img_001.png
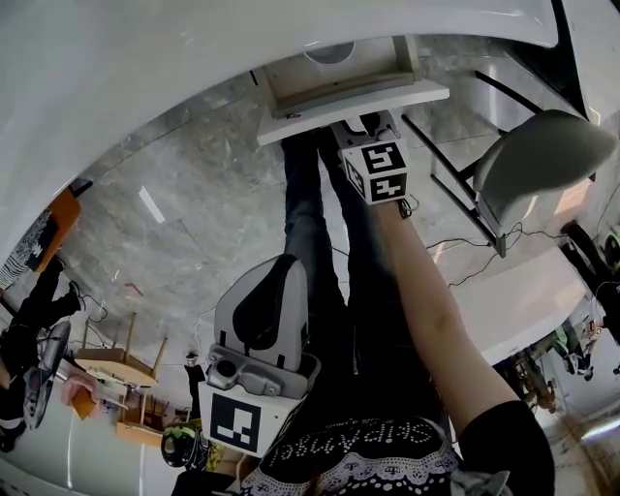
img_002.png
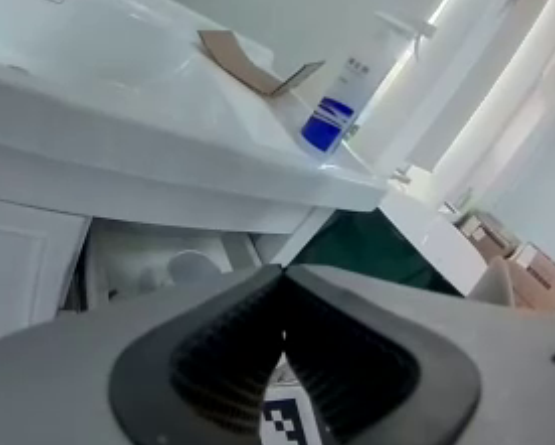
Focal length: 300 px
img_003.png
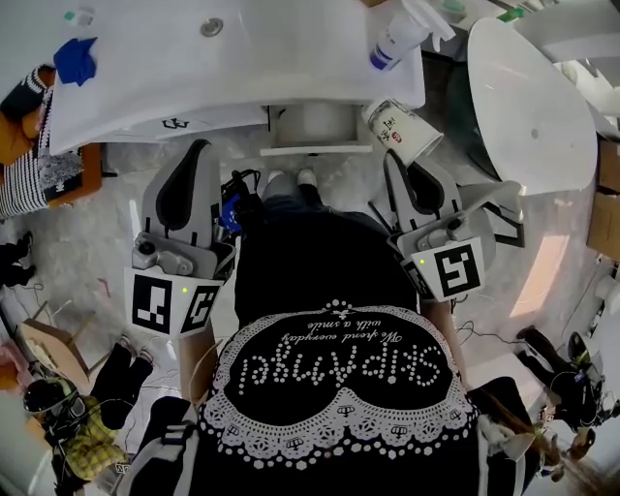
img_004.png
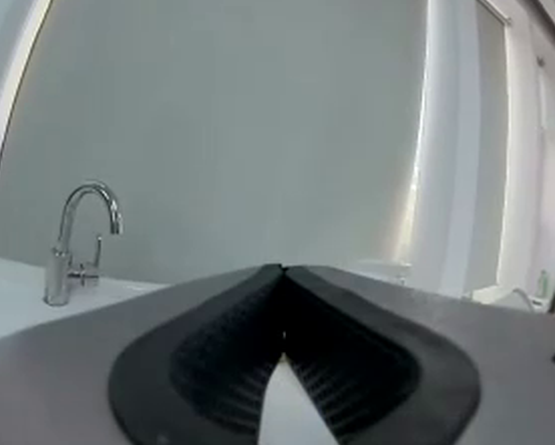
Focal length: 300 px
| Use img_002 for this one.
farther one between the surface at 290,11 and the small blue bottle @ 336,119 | the surface at 290,11 |
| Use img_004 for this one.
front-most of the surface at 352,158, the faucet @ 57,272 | the faucet @ 57,272 |
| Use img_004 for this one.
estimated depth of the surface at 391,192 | 1305 mm |
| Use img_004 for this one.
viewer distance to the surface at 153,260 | 872 mm |
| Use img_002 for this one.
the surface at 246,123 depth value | 394 mm |
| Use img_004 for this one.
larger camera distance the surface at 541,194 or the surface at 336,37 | the surface at 541,194 |
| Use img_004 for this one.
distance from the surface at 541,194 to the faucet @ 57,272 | 3358 mm |
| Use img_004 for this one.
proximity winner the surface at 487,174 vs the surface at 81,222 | the surface at 81,222 |
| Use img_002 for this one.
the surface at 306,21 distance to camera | 870 mm |
